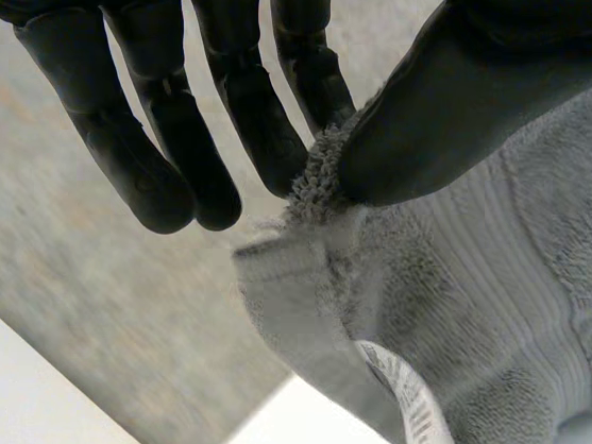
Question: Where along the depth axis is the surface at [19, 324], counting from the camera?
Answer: about 57.2 centimetres

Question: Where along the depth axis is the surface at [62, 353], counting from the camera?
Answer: about 58.9 centimetres

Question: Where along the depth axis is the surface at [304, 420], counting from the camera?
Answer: about 55.3 centimetres

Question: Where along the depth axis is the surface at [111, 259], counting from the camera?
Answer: about 60.4 centimetres

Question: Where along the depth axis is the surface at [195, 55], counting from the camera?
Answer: about 63.2 centimetres

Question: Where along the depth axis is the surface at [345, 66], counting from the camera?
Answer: about 69.6 centimetres

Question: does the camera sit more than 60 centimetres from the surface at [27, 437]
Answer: no

